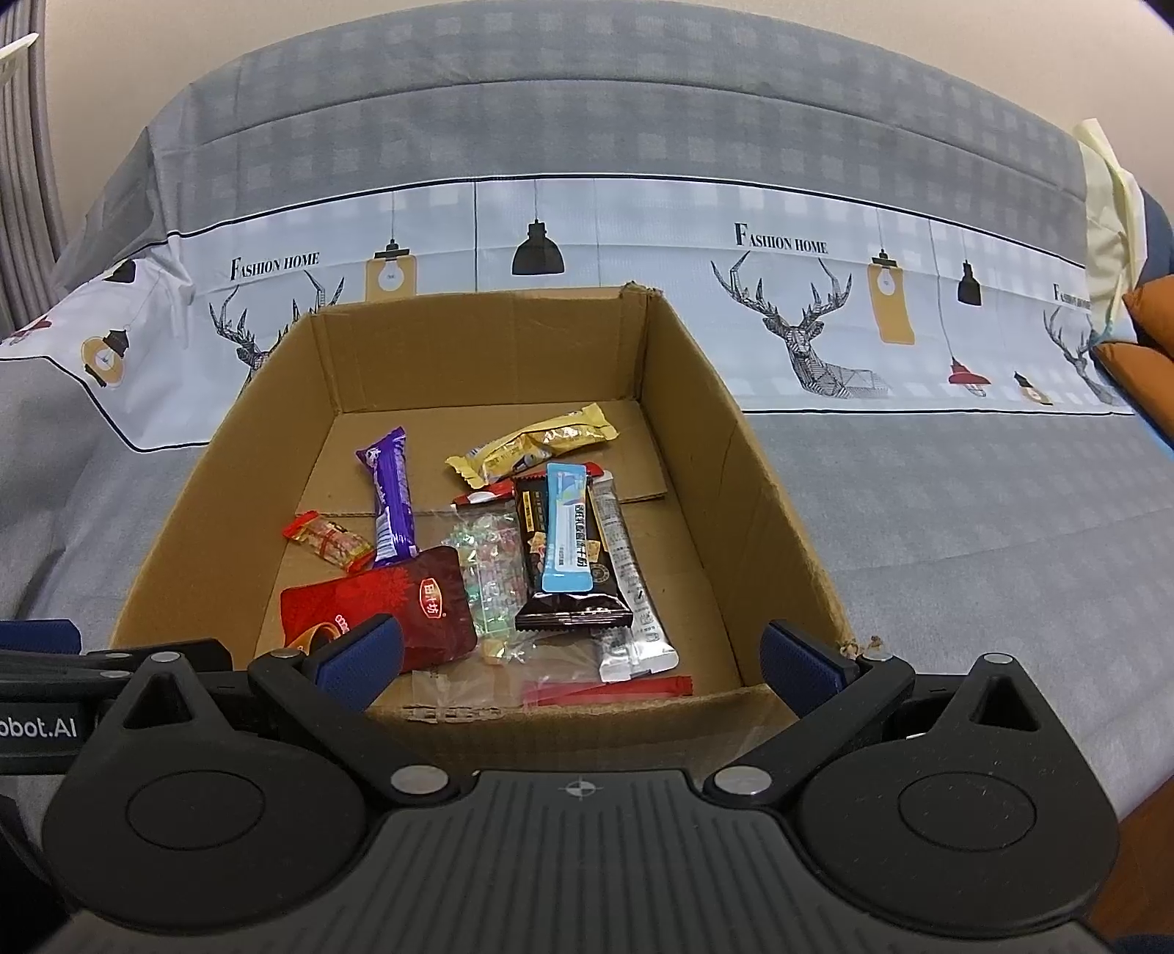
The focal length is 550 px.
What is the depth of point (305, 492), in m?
0.367
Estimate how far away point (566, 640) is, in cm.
27.8
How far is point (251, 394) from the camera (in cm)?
29.7
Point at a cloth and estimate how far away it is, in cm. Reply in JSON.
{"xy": [954, 514], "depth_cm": 40.1}
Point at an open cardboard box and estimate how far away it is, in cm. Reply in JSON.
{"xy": [764, 469], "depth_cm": 23.8}
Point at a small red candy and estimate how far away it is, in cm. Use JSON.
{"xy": [325, 539], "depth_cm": 32.5}
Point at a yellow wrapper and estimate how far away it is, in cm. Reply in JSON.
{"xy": [535, 440], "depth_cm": 38.8}
